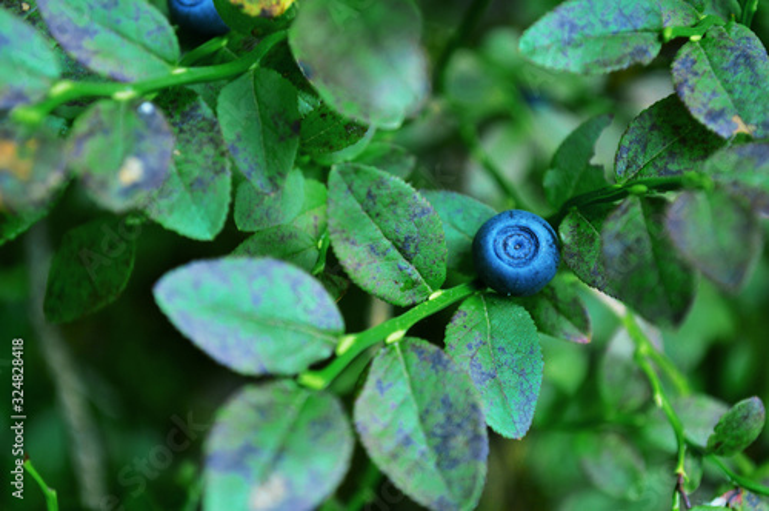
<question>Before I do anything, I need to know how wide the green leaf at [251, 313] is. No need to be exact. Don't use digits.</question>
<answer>one centimetre</answer>
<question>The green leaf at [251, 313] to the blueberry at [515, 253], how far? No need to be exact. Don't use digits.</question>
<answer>three centimetres</answer>
